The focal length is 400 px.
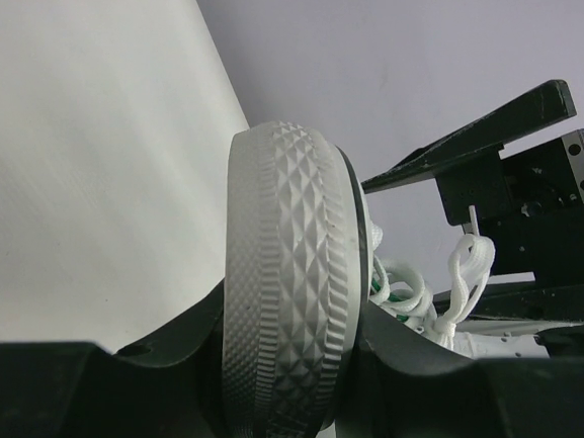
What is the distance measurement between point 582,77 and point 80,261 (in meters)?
0.680

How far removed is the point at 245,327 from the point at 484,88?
64.1 centimetres

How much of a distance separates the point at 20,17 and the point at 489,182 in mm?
354

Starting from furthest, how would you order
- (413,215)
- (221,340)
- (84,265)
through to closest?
(413,215), (84,265), (221,340)

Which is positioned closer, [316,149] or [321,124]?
[316,149]

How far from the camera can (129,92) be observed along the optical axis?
15.29 inches

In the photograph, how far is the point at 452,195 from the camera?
0.897 feet

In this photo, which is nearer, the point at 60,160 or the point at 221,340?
the point at 221,340

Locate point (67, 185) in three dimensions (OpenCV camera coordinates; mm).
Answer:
(-172, -26, 298)

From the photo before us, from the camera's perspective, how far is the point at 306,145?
3.57 inches

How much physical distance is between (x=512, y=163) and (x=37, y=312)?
31.9cm

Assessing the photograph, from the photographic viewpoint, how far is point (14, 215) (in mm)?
255

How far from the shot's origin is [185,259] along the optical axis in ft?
1.355

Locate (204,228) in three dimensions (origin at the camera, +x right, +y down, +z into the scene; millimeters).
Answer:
(-102, 11, 461)

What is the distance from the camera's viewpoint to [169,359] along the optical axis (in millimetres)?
65

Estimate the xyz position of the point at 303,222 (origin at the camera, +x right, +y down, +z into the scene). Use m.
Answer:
(0.002, 0.001, 0.078)

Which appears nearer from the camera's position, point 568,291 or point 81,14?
point 568,291

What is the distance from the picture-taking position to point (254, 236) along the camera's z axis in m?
0.076

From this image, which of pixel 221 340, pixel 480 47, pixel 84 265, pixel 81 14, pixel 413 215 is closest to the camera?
pixel 221 340

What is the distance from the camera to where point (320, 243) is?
3.06 inches

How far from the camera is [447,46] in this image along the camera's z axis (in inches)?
22.93

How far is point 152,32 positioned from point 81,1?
100 millimetres

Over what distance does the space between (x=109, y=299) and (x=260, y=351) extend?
278 millimetres
